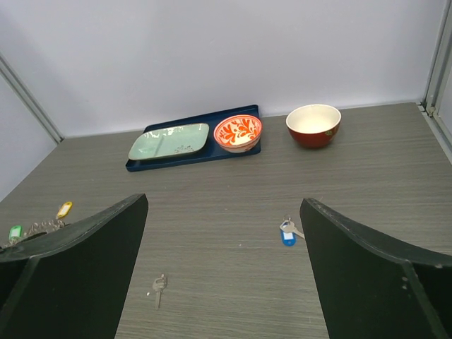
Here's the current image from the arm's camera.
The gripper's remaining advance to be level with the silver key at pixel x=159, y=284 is 0.065 m.
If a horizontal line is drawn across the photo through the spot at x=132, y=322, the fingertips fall above it.
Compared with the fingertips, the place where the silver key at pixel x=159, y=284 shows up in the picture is lower.
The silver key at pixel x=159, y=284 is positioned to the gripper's left.
